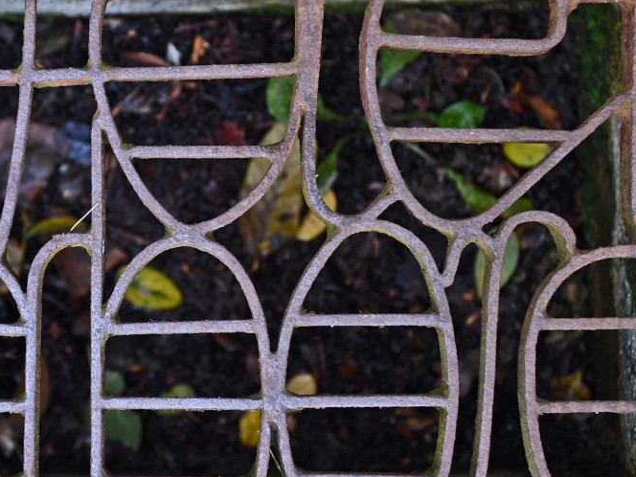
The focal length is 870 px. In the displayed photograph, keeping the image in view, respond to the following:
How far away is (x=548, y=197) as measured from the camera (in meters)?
2.75

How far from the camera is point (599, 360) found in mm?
2723

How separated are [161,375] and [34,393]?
738 mm

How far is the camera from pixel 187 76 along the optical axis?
78.7 inches

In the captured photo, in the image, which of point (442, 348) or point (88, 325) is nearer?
point (442, 348)

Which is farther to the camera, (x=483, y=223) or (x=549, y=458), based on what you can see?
(x=549, y=458)

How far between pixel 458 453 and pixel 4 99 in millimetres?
1752

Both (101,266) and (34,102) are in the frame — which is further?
(34,102)

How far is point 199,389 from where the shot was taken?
263 cm

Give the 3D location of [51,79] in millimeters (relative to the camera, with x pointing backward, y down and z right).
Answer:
(-1947, -364, -610)

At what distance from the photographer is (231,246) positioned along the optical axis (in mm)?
2674

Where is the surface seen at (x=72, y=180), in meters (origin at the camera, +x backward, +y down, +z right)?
(-2.62, -0.18, -0.76)

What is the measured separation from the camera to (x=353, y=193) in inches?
107

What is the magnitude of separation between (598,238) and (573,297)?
0.75 ft

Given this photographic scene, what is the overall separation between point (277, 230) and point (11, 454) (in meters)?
1.06

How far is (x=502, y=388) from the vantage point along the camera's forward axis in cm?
273

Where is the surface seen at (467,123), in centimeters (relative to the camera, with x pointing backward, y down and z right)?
(-267, -34, 44)

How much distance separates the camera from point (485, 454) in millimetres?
2025

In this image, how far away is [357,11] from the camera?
267 centimetres

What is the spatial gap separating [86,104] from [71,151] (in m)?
0.15

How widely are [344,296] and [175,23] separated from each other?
38.9 inches
